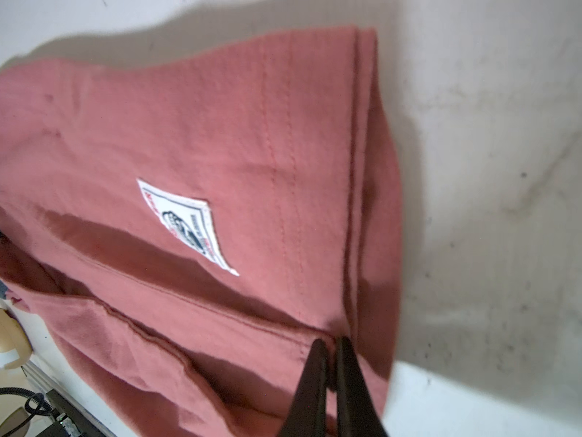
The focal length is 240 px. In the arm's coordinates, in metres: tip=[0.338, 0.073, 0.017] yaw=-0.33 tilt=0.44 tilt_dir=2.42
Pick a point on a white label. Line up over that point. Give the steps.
White label: at (188, 227)
Spot straight below the gripper: (327, 354)
Gap right in the image ~ -0.063 m
Gap up in the image ~ 0.041 m
Image right, in the arm's axes = (cos(yaw), sin(yaw)) = (cos(-0.33), sin(-0.33)) = (0.946, -0.324)
Image up, in the arm's axes = (-sin(yaw), cos(yaw)) = (0.324, 0.946)
Move = gap right * image right + gap up * image up = -0.063 * (0.946, -0.324) + 0.041 * (0.324, 0.946) = (-0.046, 0.059) m
Target = tip + move = (0.338, 0.073) + (-0.046, 0.059) = (0.292, 0.132) m
Length of the move = sqrt((-0.046)**2 + 0.059**2) = 0.075 m
Lined up before the move (within 0.02 m)? 0.075 >= 0.02, so no
